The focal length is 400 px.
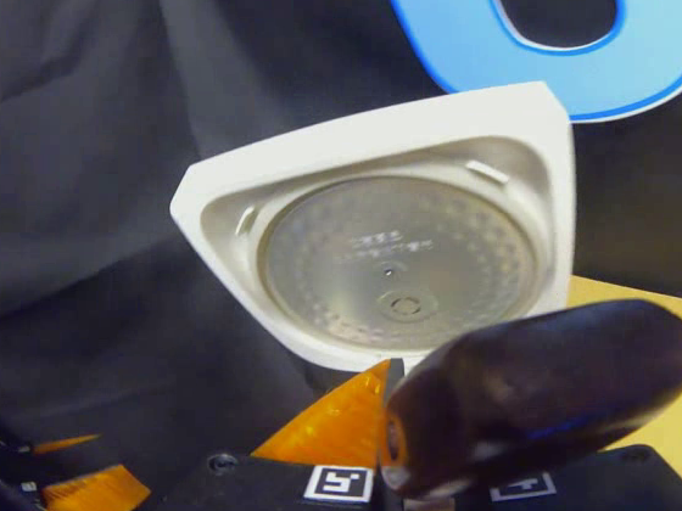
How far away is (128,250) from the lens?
0.630 meters

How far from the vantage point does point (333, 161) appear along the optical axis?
0.175 metres

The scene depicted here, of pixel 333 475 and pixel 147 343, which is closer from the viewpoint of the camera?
pixel 333 475

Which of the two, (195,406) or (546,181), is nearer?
(546,181)

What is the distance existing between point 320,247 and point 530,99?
14.8cm

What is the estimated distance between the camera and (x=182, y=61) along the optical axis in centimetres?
48.3

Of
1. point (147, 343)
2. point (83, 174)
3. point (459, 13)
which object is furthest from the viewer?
point (147, 343)

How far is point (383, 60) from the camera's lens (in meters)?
0.319

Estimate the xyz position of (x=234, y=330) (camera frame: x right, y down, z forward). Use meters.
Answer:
(-0.203, 0.163, 0.711)

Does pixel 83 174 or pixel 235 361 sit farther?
pixel 235 361

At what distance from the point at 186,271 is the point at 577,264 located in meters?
0.649

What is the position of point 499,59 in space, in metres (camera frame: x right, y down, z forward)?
(0.126, -0.181, 0.262)

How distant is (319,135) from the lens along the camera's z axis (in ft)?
0.580

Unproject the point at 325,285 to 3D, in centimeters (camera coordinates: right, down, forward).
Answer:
(-1.0, 2.3, 26.0)

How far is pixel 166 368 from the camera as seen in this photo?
0.626 m

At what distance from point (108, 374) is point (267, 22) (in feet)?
2.139

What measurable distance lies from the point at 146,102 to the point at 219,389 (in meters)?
0.563

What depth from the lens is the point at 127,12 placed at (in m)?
0.426

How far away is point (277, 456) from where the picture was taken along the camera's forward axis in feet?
0.314

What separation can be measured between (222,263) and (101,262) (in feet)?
1.661

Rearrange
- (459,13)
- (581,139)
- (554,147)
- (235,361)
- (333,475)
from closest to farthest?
(333,475), (554,147), (459,13), (581,139), (235,361)

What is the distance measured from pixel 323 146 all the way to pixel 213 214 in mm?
83

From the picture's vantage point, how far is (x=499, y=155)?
0.166m
